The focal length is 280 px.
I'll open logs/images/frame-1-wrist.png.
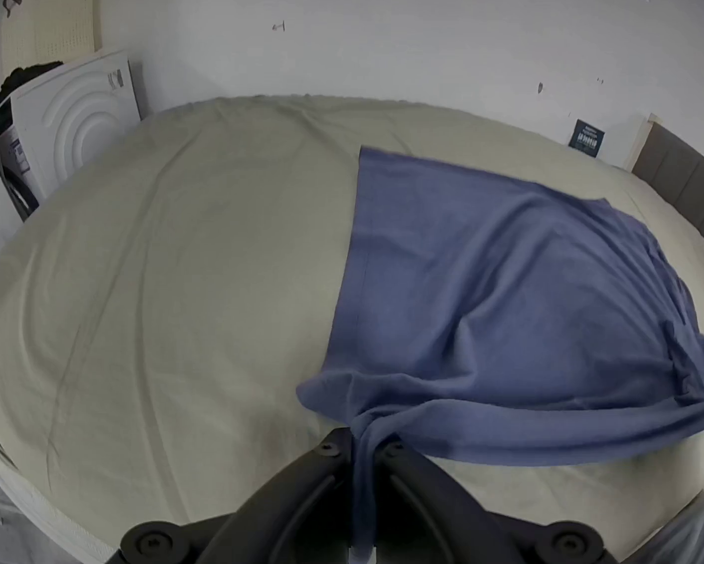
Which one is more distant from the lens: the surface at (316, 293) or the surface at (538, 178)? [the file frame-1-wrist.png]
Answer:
the surface at (538, 178)
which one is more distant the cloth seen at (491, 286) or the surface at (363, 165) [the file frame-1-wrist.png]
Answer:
the surface at (363, 165)
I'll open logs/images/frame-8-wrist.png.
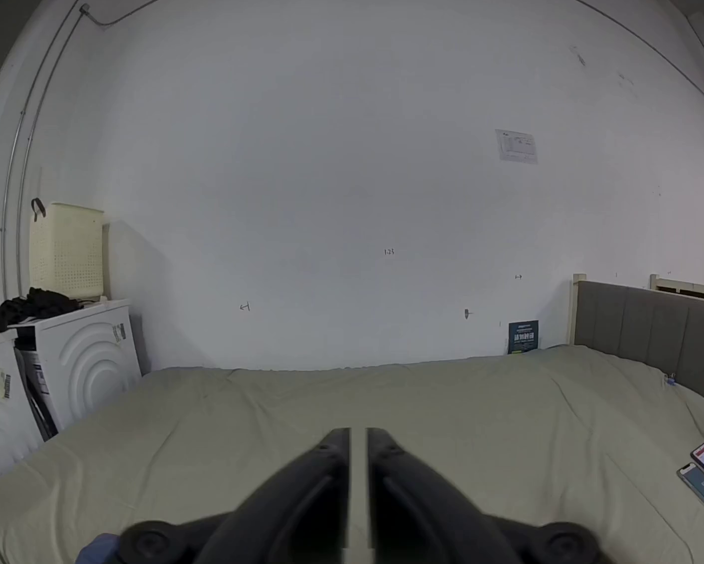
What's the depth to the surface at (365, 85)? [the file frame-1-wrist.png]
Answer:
~87.9 cm
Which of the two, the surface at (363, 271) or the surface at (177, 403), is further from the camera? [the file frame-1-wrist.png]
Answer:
the surface at (363, 271)
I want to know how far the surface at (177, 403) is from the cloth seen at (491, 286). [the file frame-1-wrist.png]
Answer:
~28.5 cm
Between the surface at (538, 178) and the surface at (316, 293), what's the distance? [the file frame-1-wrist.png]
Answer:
~51.1 cm
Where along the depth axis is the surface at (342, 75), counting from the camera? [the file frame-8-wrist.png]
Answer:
~113.9 cm
